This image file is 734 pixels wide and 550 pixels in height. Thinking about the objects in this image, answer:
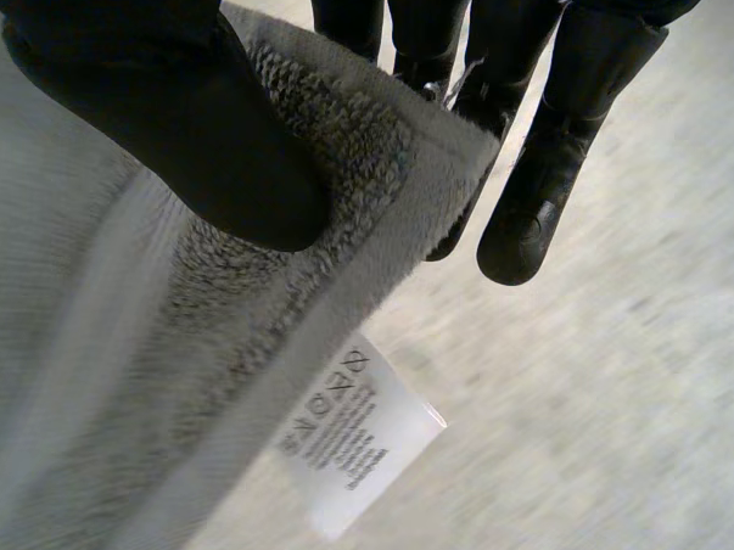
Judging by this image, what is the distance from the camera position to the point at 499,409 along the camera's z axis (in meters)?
0.56

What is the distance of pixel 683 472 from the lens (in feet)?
1.85

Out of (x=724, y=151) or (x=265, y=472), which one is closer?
(x=265, y=472)

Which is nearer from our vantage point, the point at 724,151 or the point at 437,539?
the point at 437,539

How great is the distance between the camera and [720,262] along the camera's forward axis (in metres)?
0.63

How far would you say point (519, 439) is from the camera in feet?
1.83

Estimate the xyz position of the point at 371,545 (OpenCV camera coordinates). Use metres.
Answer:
(0.005, 0.283, 0.499)

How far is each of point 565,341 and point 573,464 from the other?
0.14 m

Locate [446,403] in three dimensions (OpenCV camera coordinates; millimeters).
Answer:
(92, 149, 559)

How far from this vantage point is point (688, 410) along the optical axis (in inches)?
22.94

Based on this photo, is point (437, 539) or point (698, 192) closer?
point (437, 539)

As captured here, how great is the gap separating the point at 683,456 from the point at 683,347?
0.429 feet

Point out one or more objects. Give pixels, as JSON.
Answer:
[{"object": "white label", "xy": [360, 435]}]

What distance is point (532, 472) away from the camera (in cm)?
54.8

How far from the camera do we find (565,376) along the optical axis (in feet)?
1.91

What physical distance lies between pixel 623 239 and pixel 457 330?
261 mm

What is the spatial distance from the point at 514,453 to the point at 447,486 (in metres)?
0.09

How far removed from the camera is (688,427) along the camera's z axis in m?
0.58
